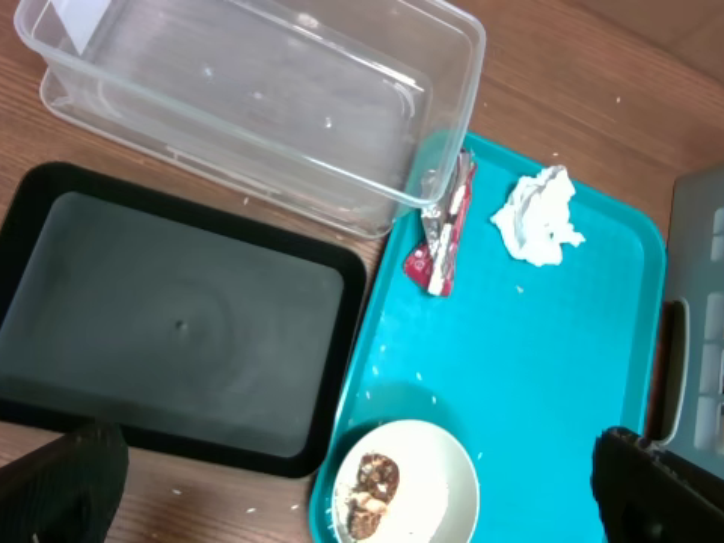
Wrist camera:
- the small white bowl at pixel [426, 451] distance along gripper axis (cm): 23.2
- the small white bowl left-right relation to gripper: right
